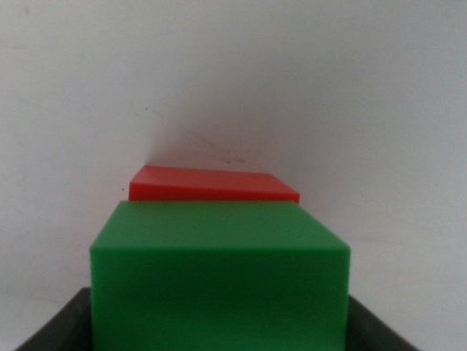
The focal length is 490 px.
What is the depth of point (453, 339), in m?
0.200
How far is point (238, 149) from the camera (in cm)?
18.6
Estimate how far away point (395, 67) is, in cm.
18.2
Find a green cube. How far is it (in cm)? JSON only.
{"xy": [221, 273], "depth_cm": 10.8}
